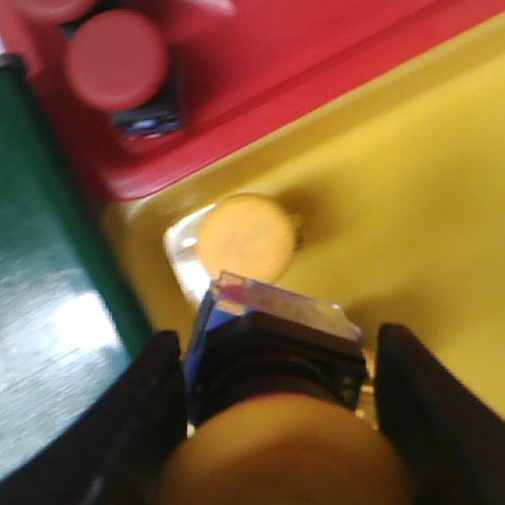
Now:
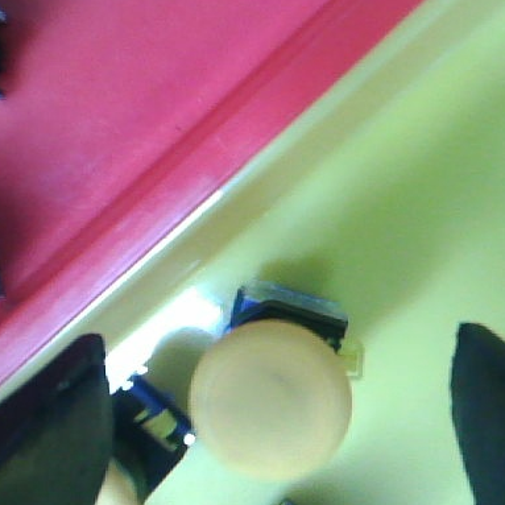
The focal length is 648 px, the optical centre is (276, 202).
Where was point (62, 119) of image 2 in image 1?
[264, 21]
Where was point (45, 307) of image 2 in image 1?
[237, 131]
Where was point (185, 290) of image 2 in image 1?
[314, 159]
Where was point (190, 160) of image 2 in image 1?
[360, 61]
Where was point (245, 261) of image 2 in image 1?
[361, 150]
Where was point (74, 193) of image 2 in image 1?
[258, 72]
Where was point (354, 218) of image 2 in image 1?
[442, 140]
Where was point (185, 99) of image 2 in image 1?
[351, 30]
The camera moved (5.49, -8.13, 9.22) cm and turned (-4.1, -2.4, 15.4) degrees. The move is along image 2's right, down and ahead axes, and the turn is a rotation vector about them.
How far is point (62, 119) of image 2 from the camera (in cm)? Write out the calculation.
Match in image 1: (264, 21)
Lens distortion: small
Corrected for the turn = (264, 21) rotated by (4.1, 2.4, -15.4) degrees = (236, -23)
Shift in x = 236 - 62 = 174 px
Pixels from centre = 236 - 276 = -40 px
Depth = (focal length * move right - pixels from centre * move ahead) / shift = (648 * 5.49 - (-40) * 9.22) / 174 = (3557.52 - (-368.8)) / 174 = 3926.32 / 174 = 22.6 cm
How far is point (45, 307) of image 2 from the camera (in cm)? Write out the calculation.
Match in image 1: (237, 131)
Lens distortion: small
Corrected for the turn = (237, 131) rotated by (4.1, 2.4, -15.4) degrees = (240, 94)
Shift in y = 94 - 307 = -213 px
Pixels from centre = 94 - 202 = -108 px
Depth = (focal length * move down - pixels from centre * move ahead) / shift = (648 * (-8.13) - (-108) * 9.22) / (-213) = (-5268.24 - (-995.76)) / (-213) = -4272.48 / (-213) = 20.1 cm
